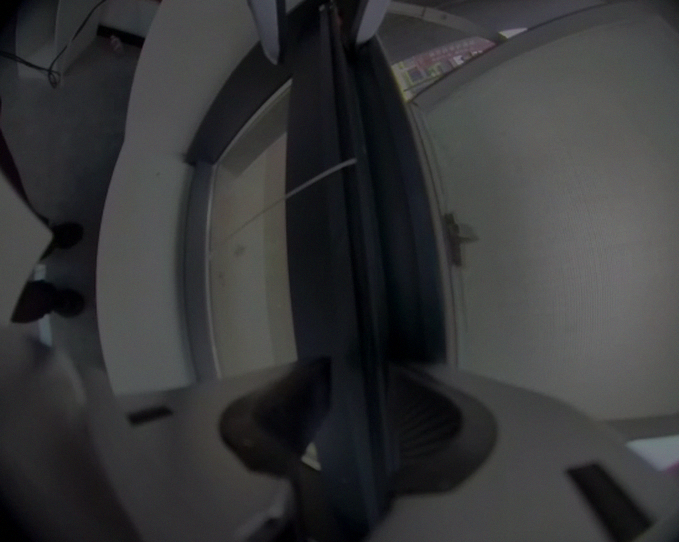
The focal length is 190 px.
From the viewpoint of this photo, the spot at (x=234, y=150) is 55.2 cm away.
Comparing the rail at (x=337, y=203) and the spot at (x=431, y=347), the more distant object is the rail at (x=337, y=203).
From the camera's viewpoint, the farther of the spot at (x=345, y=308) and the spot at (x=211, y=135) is the spot at (x=211, y=135).
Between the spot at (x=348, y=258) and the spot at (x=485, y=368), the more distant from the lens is the spot at (x=485, y=368).
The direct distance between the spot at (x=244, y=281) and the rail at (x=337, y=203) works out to 56.1 cm.
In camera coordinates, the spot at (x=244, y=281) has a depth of 58.3 cm.
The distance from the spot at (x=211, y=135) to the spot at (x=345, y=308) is 72.1 cm.
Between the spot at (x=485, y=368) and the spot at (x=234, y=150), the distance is 95.9 cm.
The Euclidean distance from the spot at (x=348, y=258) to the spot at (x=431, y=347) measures 7.5 cm.
